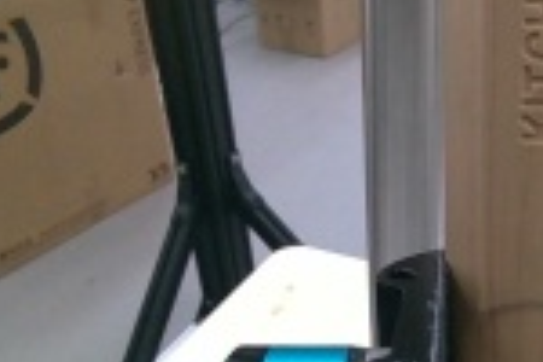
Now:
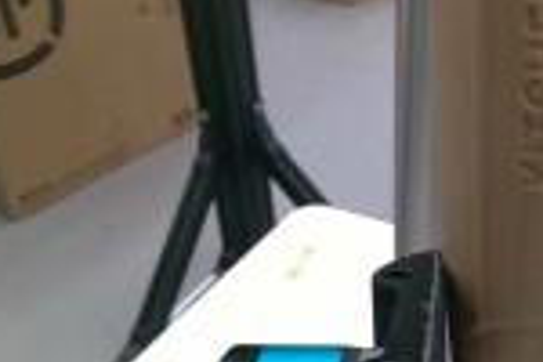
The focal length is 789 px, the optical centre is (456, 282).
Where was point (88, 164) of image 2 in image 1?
[67, 220]
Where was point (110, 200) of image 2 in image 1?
[89, 255]
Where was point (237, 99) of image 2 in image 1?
[213, 148]
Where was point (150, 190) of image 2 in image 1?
[129, 243]
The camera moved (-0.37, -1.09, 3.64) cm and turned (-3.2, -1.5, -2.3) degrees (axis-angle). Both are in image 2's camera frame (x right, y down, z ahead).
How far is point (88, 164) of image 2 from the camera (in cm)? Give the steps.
Match in image 1: (67, 220)
Lens distortion: small
Without the rotation = (67, 220) rotated by (3.2, 1.5, 2.3) degrees = (94, 161)
Shift in x = 94 - 88 = 6 px, too small to triangulate
Estimated depth: about 175.4 cm
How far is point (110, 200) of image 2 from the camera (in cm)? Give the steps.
Match in image 1: (89, 255)
Lens distortion: small
Without the rotation = (89, 255) rotated by (3.2, 1.5, 2.3) degrees = (115, 197)
Shift in x = 115 - 110 = 5 px, too small to triangulate
Estimated depth: about 172.6 cm
